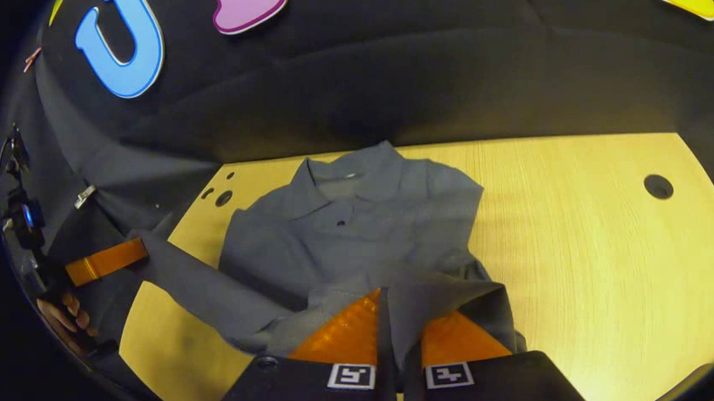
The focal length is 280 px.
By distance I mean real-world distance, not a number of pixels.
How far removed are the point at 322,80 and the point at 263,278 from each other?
328 millimetres

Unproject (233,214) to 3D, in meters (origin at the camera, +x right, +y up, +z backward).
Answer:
(-0.231, -0.033, -0.472)

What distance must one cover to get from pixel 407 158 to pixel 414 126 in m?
0.068

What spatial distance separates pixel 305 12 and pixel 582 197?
1.429 feet

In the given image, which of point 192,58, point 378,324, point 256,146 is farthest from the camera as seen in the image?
point 256,146

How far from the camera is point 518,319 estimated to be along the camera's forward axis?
21.8cm

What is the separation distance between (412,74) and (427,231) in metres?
0.229

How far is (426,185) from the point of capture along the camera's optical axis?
0.389m

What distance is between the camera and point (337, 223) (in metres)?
0.406

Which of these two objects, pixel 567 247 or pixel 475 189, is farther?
pixel 475 189

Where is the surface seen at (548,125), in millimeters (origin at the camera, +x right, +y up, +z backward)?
(297, 129, -333)

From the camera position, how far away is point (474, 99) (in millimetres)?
328

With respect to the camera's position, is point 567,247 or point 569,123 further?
point 569,123

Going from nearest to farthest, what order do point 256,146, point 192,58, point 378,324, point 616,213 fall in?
point 378,324 → point 616,213 → point 192,58 → point 256,146

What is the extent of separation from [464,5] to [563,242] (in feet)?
1.056

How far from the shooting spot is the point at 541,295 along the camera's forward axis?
22.2 cm

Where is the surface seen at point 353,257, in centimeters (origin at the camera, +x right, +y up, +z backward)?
(-0.6, -8.4, -34.7)

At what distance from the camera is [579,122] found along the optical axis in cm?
30.3

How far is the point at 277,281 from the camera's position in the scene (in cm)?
35.7

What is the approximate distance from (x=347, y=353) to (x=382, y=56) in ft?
1.084

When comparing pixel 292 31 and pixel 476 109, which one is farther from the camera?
pixel 476 109

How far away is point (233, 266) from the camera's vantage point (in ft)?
1.293

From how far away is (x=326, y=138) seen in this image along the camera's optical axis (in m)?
0.497
